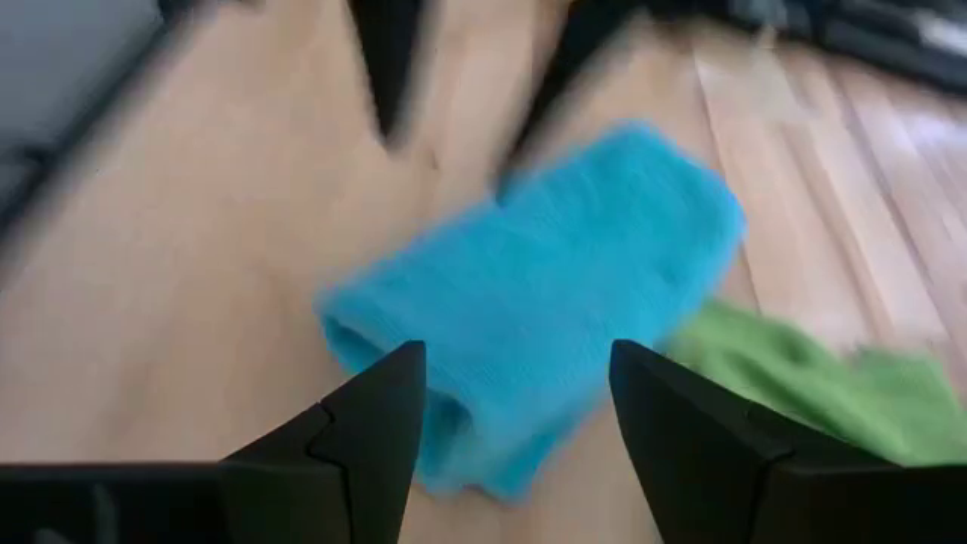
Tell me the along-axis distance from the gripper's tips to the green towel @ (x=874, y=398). 0.076 m or so.
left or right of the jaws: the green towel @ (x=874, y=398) From what I can see, right.
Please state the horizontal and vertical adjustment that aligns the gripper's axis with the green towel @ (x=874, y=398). The gripper should go 0.155 m right and 0.064 m down.
